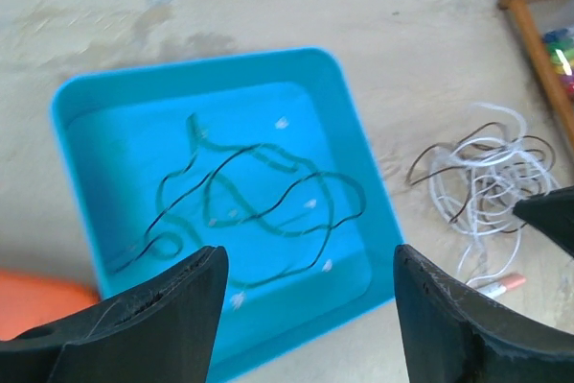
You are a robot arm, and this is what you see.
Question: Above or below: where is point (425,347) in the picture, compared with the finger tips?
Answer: Below.

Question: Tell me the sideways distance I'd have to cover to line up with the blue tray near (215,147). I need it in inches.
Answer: Left 3.0 inches.

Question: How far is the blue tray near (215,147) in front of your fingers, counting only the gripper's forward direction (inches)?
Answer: 5.6 inches.

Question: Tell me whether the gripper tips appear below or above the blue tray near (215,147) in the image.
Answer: Below.

